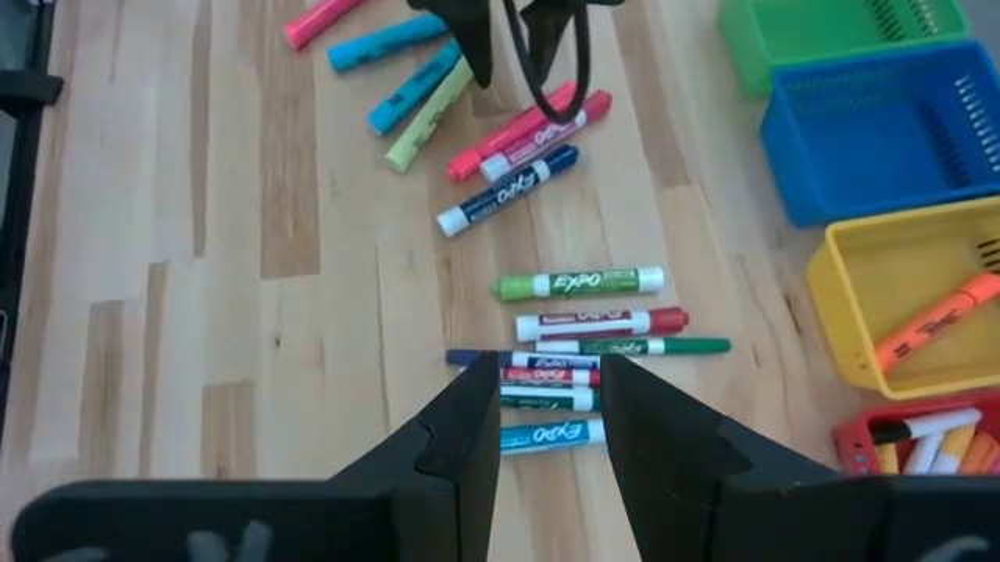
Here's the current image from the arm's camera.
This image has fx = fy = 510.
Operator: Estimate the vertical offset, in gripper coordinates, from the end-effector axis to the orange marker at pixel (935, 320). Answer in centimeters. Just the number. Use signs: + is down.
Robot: 8.9
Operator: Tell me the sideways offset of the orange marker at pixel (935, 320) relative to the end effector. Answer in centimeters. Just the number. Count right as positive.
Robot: 28.5
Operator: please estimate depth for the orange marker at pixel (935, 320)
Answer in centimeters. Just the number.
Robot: 34.4
